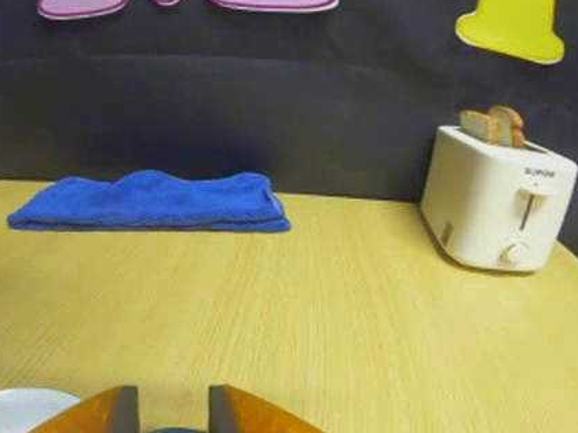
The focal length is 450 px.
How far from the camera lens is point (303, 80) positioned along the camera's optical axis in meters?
0.572

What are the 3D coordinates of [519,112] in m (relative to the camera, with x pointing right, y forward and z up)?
(0.358, 0.585, 0.175)

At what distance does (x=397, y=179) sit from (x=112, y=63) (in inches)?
18.10

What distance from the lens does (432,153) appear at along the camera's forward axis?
0.637m

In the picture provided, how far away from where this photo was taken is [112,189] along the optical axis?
0.613 m

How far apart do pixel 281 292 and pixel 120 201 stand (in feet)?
0.939

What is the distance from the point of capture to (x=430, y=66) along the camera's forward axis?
1.824ft

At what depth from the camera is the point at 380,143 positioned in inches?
24.86

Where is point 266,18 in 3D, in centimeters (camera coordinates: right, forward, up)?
(-1.4, 51.8, 28.9)

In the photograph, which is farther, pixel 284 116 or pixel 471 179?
pixel 284 116

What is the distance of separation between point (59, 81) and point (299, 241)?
16.91 inches

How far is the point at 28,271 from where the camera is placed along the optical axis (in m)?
0.409

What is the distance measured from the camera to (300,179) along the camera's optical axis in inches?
26.33

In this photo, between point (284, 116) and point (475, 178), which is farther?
point (284, 116)

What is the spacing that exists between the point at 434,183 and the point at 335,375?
0.394 meters

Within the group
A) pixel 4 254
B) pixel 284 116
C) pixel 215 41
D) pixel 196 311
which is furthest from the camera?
pixel 284 116

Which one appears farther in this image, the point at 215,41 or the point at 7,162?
the point at 7,162

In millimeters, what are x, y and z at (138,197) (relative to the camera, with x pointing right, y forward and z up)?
(-211, 592, 32)

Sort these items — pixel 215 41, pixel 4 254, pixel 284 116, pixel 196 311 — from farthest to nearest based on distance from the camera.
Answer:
pixel 284 116
pixel 215 41
pixel 4 254
pixel 196 311

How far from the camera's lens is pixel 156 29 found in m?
0.519

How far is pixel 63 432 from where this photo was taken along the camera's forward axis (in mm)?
92

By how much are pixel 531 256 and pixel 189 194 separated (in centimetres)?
46.6

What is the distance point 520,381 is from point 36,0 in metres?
0.747
